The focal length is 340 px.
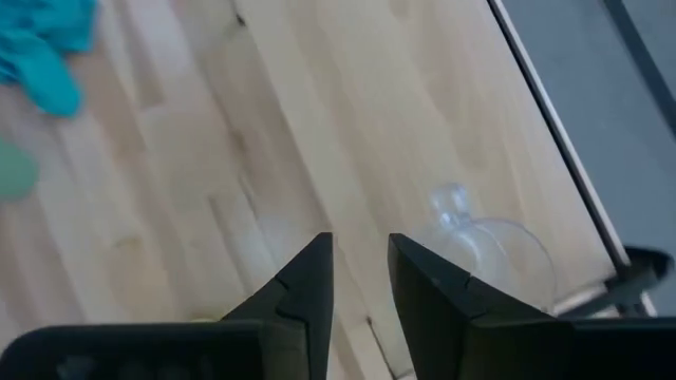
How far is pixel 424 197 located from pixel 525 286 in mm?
110

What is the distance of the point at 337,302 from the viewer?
406mm

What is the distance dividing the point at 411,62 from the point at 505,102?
86mm

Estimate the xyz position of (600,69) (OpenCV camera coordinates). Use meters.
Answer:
(1.100, -0.506, 1.417)

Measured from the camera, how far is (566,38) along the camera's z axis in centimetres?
141.9

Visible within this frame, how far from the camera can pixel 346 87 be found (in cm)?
27.8

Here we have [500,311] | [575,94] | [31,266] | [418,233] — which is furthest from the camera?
[575,94]

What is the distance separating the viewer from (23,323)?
1.270 ft

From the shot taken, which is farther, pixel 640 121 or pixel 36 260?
pixel 640 121

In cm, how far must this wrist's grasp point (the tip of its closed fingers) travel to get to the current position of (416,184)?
17.5

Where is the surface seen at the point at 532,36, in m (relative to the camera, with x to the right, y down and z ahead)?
(0.813, -0.639, 1.411)

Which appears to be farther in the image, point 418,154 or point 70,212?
point 70,212

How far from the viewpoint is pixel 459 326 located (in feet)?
0.204

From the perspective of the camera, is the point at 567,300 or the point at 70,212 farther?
the point at 70,212

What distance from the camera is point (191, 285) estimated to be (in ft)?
1.311

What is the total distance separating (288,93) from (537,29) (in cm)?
155.2

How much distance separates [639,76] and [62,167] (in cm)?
195.0

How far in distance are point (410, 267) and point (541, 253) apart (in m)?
0.246

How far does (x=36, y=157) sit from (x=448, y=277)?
1.662 feet

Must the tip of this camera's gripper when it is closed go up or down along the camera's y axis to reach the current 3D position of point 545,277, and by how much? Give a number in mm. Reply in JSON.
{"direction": "down", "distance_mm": 52}

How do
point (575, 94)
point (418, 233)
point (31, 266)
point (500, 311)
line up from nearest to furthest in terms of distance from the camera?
point (500, 311)
point (418, 233)
point (31, 266)
point (575, 94)

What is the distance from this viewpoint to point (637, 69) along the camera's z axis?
1.429 metres

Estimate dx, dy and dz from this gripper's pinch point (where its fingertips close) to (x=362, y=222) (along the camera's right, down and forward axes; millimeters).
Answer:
(10, 7, 161)

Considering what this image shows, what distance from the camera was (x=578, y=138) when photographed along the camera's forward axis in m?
1.383

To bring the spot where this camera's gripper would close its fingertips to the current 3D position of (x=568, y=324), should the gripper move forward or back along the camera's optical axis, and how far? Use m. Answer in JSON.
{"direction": "back", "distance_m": 0.070}

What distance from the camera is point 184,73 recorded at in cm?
42.1

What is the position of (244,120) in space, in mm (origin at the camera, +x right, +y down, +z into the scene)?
(-113, -85, 419)
